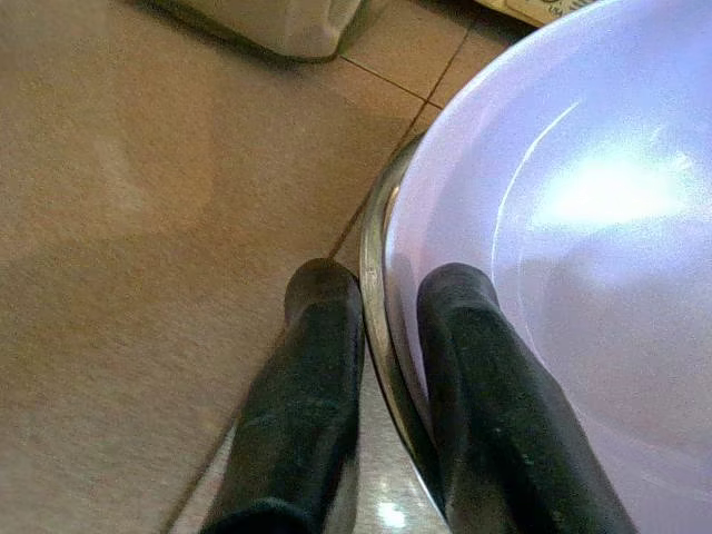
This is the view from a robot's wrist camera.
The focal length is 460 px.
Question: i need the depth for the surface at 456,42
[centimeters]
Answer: 27.4 centimeters

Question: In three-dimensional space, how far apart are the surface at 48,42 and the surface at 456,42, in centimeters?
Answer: 21.3 centimeters

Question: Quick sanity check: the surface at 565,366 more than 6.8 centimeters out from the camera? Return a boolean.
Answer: true

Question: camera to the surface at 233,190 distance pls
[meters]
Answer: 0.157 meters

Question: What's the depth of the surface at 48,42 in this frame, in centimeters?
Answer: 17.6 centimeters

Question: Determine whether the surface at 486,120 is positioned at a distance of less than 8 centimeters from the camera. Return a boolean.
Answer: false

